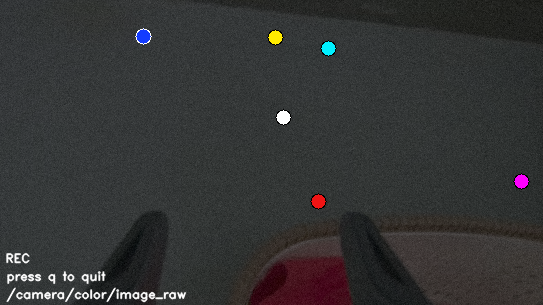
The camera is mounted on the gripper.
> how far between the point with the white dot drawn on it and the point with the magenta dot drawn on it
28.1 centimetres
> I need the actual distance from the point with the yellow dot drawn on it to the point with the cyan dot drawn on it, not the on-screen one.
6.4 centimetres
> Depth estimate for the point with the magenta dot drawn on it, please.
51.2 centimetres
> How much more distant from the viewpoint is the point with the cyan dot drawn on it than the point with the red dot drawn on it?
9.8 centimetres
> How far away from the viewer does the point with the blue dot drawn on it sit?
49.0 centimetres
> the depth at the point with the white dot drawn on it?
48.1 centimetres
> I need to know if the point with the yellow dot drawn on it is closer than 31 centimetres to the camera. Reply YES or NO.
NO
